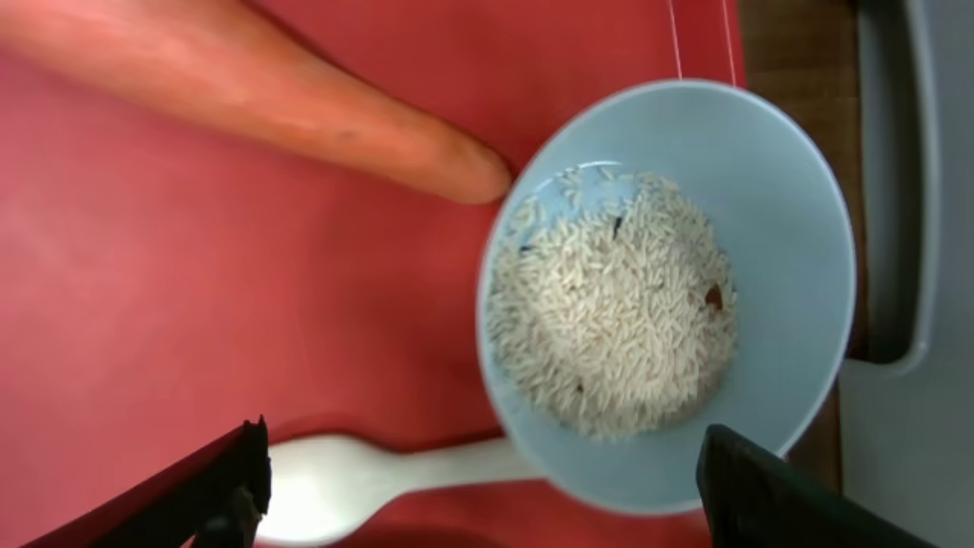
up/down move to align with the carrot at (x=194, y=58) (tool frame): up by 0.07 m
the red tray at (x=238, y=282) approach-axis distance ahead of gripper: 0.06 m
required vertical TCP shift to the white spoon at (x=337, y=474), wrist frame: down by 0.05 m
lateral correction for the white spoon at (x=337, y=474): left
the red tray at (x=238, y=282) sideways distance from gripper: left by 0.07 m
